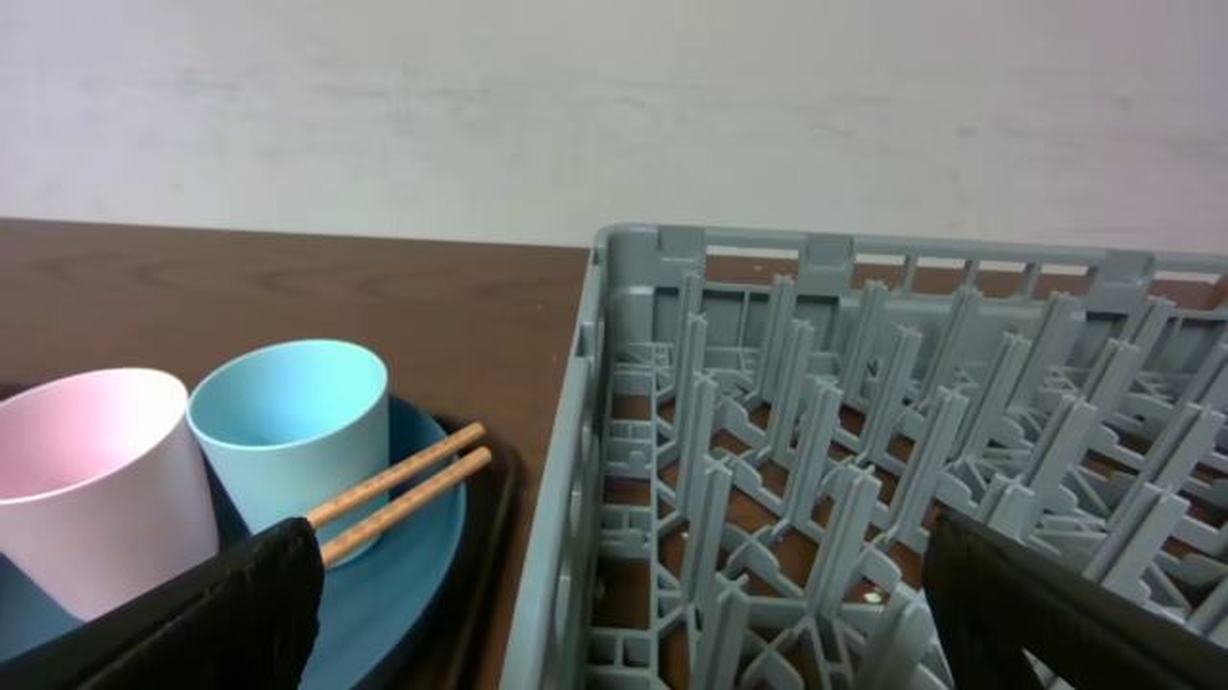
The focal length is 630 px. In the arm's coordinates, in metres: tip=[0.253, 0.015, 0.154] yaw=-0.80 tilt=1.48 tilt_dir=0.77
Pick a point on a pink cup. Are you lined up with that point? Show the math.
Pink cup: at (108, 528)
Going straight down, the gripper lands: below the image
Offset right in the image ≈ -0.175 m
Offset up in the image ≈ 0.090 m
Image right, in the arm's axes = (cos(yaw), sin(yaw)) = (cos(-0.80), sin(-0.80)) = (0.697, -0.717)
Image up, in the arm's axes = (-sin(yaw), cos(yaw)) = (0.717, 0.697)
Move = offset right · image right + offset up · image up = -0.175 · (0.697, -0.717) + 0.090 · (0.717, 0.697) = (-0.057, 0.188) m
New position = tip + move = (0.253, 0.015) + (-0.057, 0.188) = (0.196, 0.203) m
Length of the move = √((-0.057)² + 0.188²) = 0.196 m
Lined up (within 0.02 m)? 0.196 ≥ 0.02, so no
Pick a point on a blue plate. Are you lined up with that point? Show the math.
Blue plate: at (380, 587)
Going straight down, the gripper lands: below the image
Offset right in the image ≈ -0.099 m
Offset up in the image ≈ 0.117 m
Image right, in the arm's axes = (cos(yaw), sin(yaw)) = (cos(-0.80), sin(-0.80)) = (0.697, -0.717)
Image up, in the arm's axes = (-sin(yaw), cos(yaw)) = (0.717, 0.697)
Move = offset right · image right + offset up · image up = -0.099 · (0.697, -0.717) + 0.117 · (0.717, 0.697) = (0.015, 0.153) m
New position = tip + move = (0.253, 0.015) + (0.015, 0.153) = (0.268, 0.168) m
Length of the move = √(0.015² + 0.153²) = 0.154 m
Lined up (within 0.02 m)? 0.154 ≥ 0.02, so no
